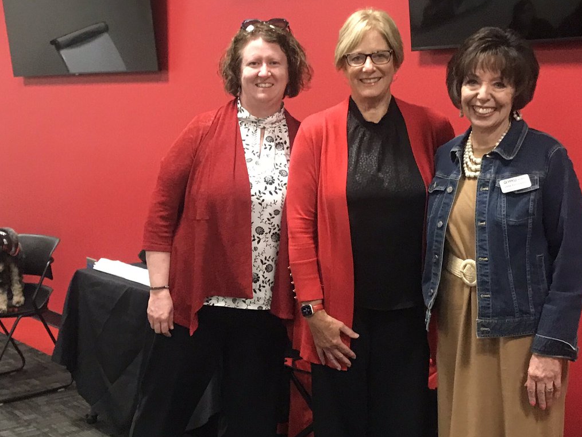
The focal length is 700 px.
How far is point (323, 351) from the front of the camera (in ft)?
5.92

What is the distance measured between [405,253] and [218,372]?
3.50 ft

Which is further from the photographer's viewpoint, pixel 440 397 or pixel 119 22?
pixel 119 22

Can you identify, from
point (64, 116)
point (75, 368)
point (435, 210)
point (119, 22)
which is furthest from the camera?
point (64, 116)

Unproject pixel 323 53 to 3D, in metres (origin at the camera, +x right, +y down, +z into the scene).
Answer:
(0.14, -0.68, 2.91)

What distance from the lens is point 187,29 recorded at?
3515 mm

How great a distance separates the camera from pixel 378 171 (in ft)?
5.74

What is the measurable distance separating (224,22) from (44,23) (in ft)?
5.24

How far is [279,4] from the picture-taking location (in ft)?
9.98

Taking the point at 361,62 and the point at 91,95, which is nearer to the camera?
the point at 361,62

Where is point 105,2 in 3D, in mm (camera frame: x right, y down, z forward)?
(-1010, -1178, 3789)

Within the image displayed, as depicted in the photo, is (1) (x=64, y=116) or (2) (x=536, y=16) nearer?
(2) (x=536, y=16)

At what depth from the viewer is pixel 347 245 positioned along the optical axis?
1742 mm

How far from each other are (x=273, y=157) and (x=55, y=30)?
2843 millimetres

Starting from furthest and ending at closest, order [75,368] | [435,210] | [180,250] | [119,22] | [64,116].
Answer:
[64,116] > [119,22] > [75,368] > [180,250] > [435,210]

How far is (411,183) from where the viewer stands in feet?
5.75

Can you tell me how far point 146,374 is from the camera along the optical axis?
2.07 m

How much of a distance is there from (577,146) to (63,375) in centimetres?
283

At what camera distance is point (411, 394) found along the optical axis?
1780mm

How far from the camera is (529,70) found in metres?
1.62

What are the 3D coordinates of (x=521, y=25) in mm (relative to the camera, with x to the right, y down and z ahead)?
(712, -598, 2174)

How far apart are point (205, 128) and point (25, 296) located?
2.14 meters

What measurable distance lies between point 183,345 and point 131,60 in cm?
219
